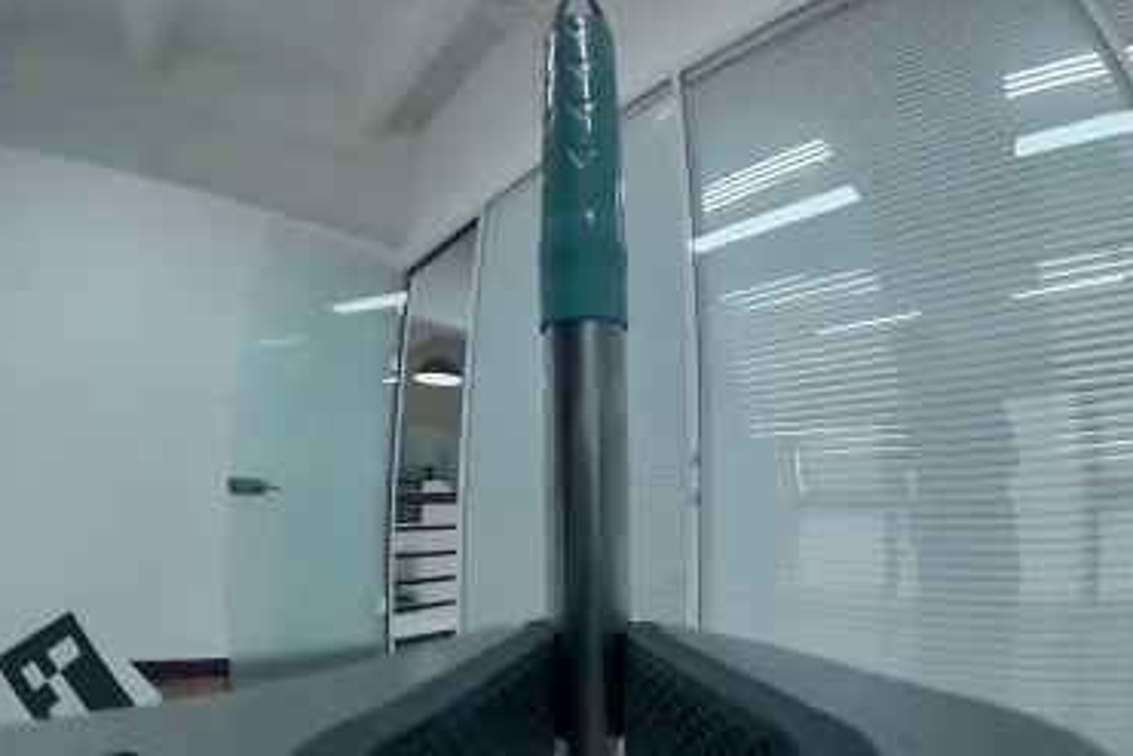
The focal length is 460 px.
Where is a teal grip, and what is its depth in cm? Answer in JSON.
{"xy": [580, 206], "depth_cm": 10.8}
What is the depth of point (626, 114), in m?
1.337
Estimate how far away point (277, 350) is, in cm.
197.7
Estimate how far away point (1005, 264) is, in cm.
61.0
